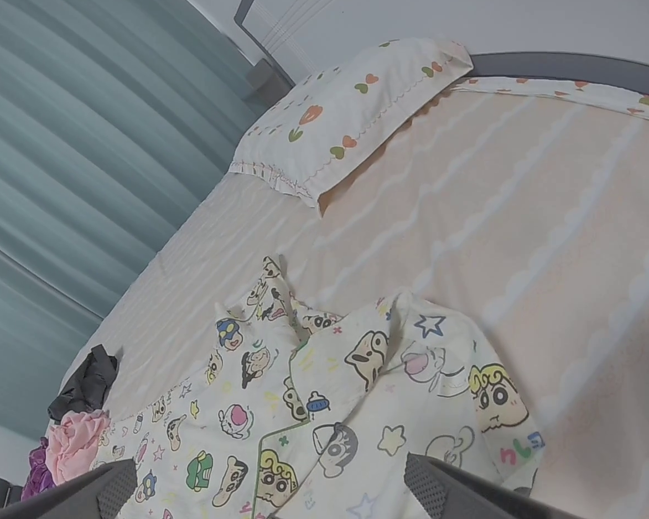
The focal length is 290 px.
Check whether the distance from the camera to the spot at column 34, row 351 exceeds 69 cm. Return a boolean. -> True
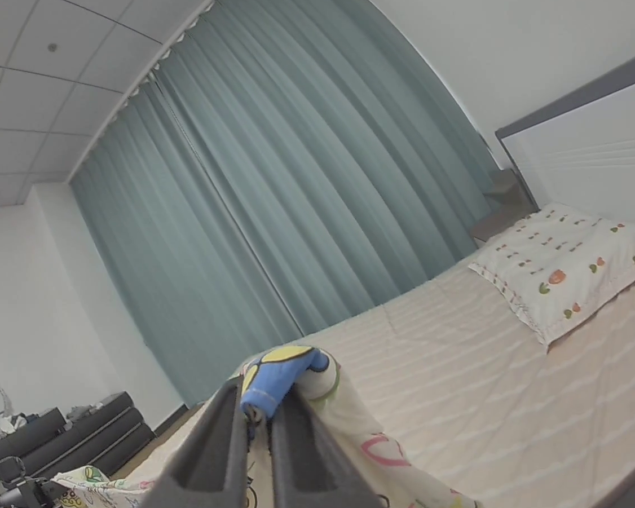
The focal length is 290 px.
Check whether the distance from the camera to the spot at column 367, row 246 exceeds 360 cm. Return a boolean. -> False
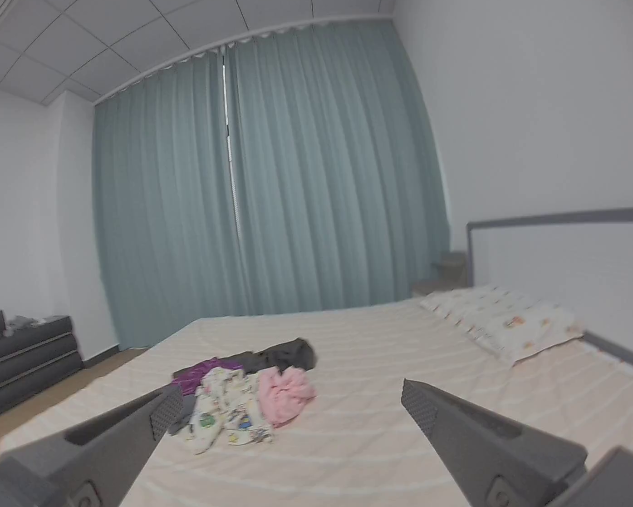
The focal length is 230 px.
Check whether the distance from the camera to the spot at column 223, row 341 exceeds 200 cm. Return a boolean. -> False
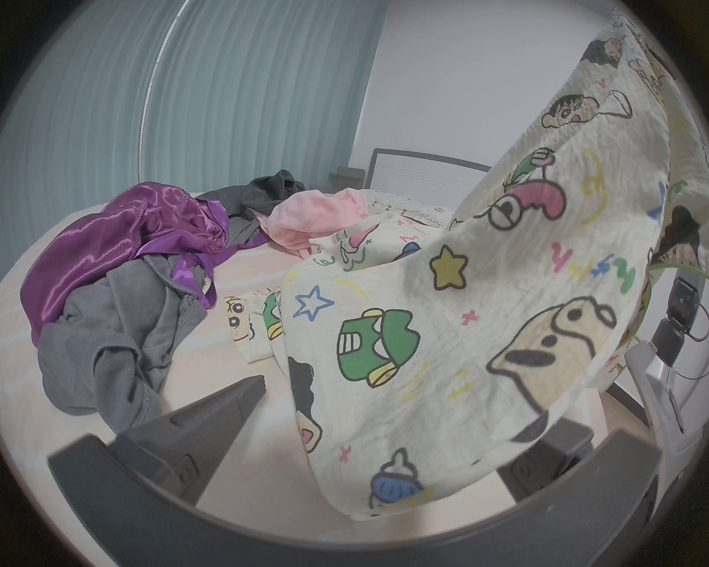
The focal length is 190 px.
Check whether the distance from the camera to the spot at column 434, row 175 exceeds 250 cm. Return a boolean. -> False
